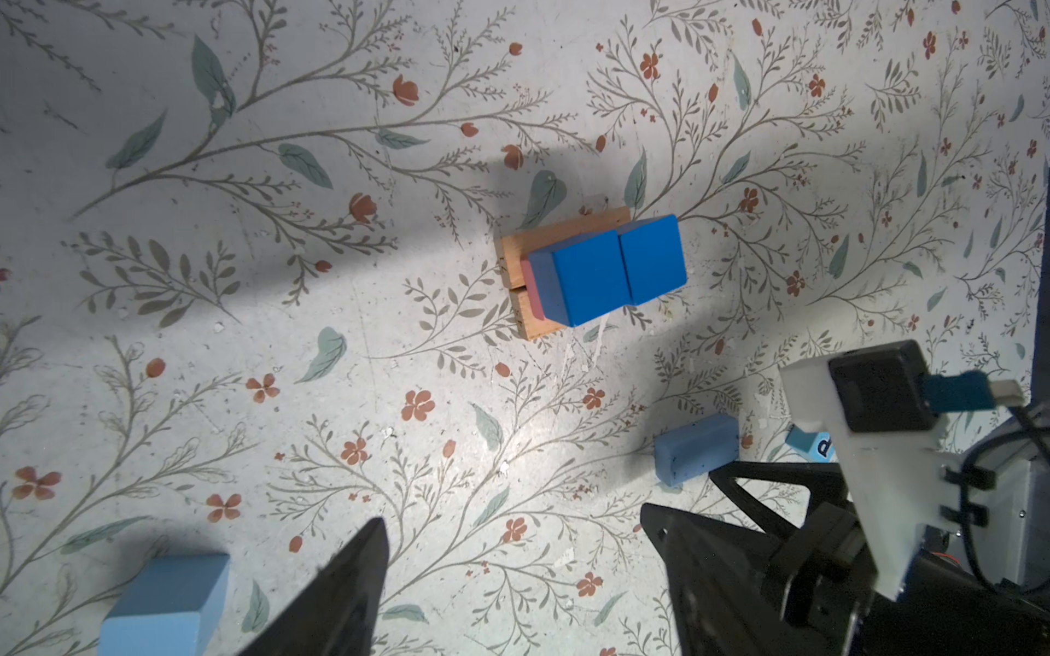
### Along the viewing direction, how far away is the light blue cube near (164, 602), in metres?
Approximately 0.146 m.

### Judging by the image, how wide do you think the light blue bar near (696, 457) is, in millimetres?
My estimate is 33 mm.

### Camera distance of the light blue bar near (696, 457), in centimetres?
I'd estimate 24.6 cm.

